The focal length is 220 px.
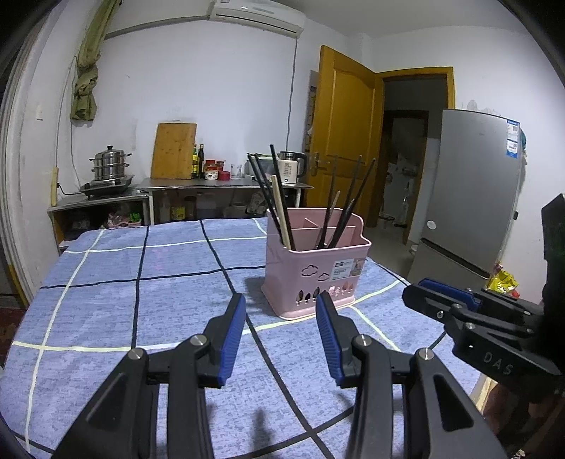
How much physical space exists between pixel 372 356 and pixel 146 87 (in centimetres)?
188.8

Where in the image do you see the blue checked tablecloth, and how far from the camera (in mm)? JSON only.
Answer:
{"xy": [141, 300], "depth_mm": 284}

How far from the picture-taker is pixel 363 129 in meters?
1.661

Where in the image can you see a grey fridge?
[469, 190]

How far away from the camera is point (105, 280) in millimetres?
301

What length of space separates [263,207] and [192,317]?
60.43 inches

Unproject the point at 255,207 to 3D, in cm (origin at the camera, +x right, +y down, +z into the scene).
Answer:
(-19.2, -27.6, 171.9)

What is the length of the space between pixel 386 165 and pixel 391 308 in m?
3.532

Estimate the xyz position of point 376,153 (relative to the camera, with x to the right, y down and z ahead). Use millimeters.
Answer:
(952, -870, 1847)

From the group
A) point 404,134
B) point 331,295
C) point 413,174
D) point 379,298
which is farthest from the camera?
point 413,174

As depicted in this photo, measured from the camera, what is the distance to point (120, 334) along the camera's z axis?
213 millimetres

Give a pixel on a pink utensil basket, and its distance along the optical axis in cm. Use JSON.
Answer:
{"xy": [311, 278], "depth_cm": 29.0}

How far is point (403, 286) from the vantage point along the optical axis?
0.391 meters

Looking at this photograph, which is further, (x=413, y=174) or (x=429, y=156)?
(x=413, y=174)

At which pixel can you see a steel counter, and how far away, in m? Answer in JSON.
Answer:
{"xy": [226, 185], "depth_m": 1.254}

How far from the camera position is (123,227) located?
1.039 m

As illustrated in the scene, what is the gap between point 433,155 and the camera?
2164 millimetres

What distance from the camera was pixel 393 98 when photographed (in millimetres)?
2491

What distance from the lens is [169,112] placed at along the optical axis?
126.8 cm

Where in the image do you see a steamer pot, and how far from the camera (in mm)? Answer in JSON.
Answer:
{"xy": [109, 164], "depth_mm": 971}

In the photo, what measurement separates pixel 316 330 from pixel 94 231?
651 millimetres

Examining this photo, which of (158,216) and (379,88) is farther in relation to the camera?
(379,88)
